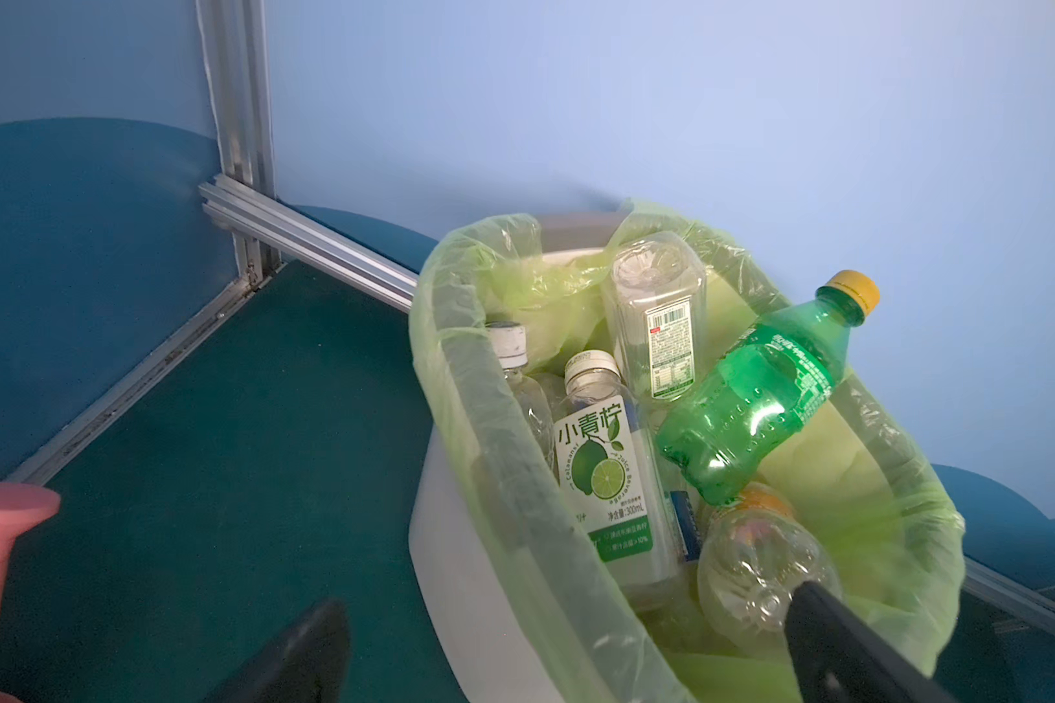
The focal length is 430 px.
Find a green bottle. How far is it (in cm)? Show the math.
Pixel: (748, 404)
Opposite edges: (683, 475), (869, 279)
Apparent span = sqrt((869 - 683)^2 + (475 - 279)^2) = 270 px
Actual span ≈ 15.9 cm
Distance = focal length * actual span / apparent span = 430 * 15.9 / 270 = 25.3 cm
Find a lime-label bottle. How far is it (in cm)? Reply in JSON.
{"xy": [603, 470], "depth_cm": 26.1}
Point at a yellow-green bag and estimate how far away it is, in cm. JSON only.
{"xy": [903, 538], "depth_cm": 23.5}
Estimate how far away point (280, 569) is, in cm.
34.8
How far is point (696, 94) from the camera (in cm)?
32.4
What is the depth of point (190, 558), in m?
0.329
